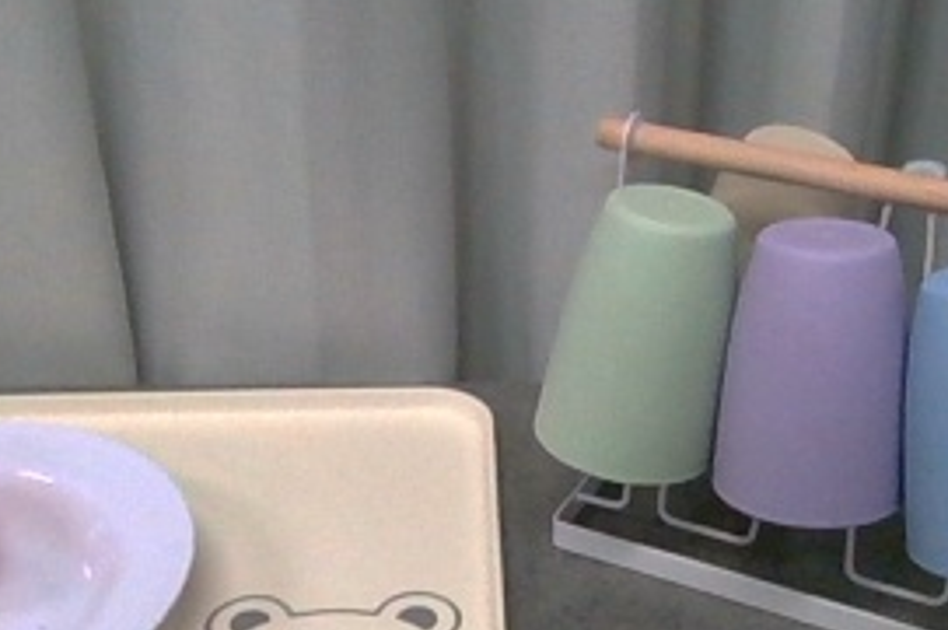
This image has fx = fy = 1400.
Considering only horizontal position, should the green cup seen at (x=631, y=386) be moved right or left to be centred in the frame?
Left.
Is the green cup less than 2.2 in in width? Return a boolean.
False
